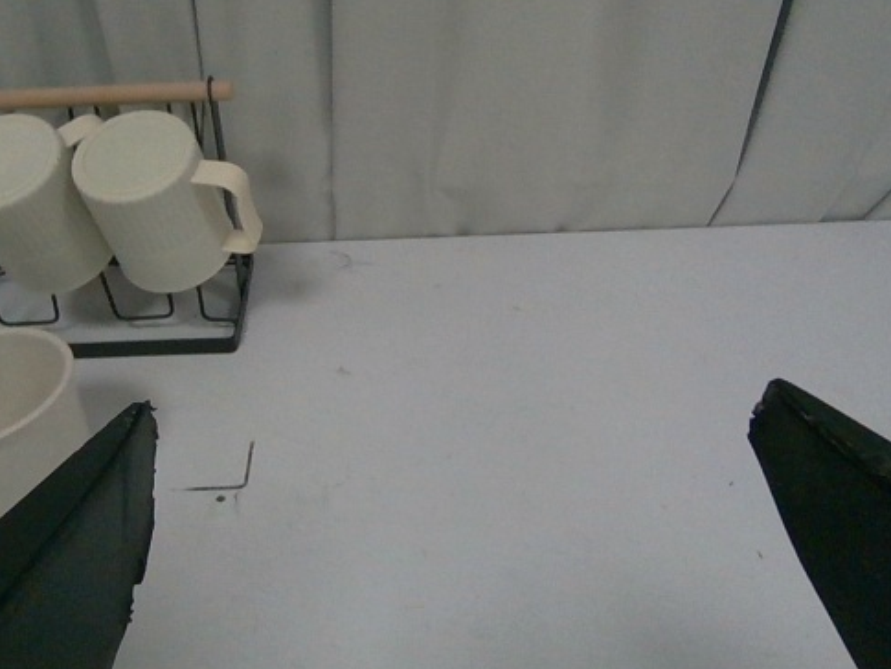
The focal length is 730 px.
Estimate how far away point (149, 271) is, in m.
0.47
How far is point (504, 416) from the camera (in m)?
0.46
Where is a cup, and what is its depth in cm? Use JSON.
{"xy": [151, 192], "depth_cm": 41.6}
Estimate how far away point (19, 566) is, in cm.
6.9
